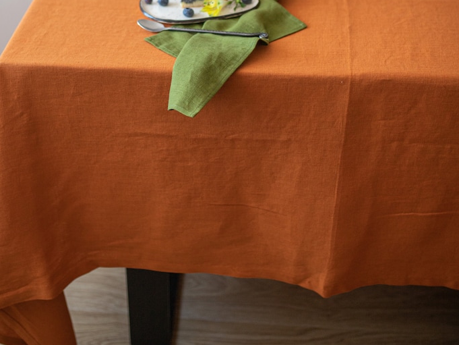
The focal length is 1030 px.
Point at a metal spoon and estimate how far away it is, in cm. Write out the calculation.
Position in the image: (195, 30)
Edges: (137, 22), (268, 37)
Apparent size = √((268 - 137)² + (37 - 22)²) = 132 px
Real size ≈ 18.0 cm
Distance from the camera = focal length · real size / apparent size = 1030 · 18.0 / 132 = 140.5 cm
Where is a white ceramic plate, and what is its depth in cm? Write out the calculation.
Position in the image: (198, 13)
Edges: (141, 7), (257, 3)
Apparent size = √((257 - 141)² + (7 - 3)²) = 116 px
Real size ≈ 16.4 cm
Distance from the camera = focal length · real size / apparent size = 1030 · 16.4 / 116 = 145.6 cm
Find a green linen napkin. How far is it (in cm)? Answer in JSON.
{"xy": [220, 50], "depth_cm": 132.2}
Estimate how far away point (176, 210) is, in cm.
138.8
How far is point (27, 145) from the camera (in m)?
1.345
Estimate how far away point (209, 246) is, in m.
1.422
